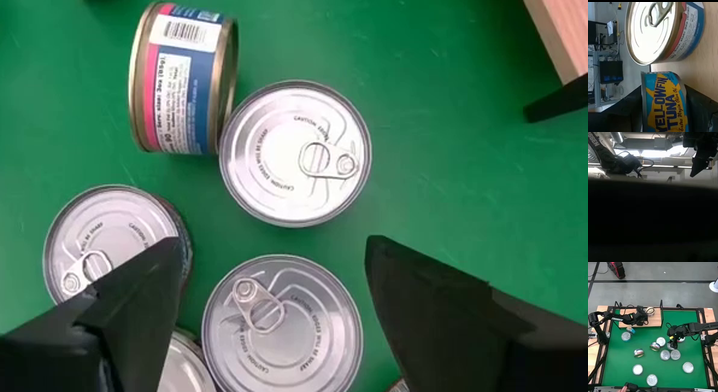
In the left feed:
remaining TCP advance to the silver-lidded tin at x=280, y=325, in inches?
about 3.0 inches
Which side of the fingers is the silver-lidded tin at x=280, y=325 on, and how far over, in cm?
right by 1.3 centimetres
